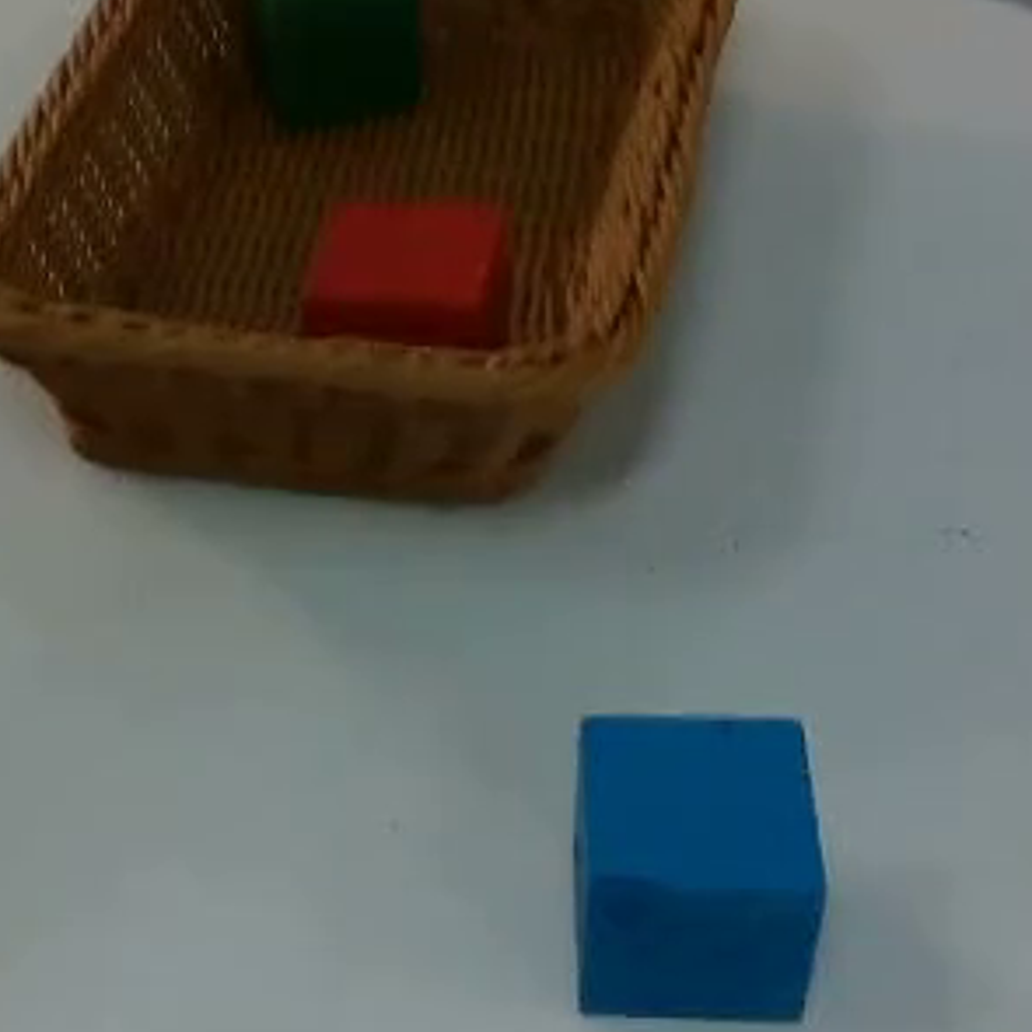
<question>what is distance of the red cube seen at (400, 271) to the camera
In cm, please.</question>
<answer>Roughly 56.8 centimetres</answer>
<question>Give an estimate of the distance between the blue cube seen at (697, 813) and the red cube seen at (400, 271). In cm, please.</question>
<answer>Roughly 18.8 centimetres</answer>
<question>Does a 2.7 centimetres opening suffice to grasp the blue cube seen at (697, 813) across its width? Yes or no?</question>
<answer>No</answer>
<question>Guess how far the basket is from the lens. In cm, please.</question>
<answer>Roughly 66.5 centimetres</answer>
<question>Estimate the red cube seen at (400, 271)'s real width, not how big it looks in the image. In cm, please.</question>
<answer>Roughly 5.4 centimetres</answer>
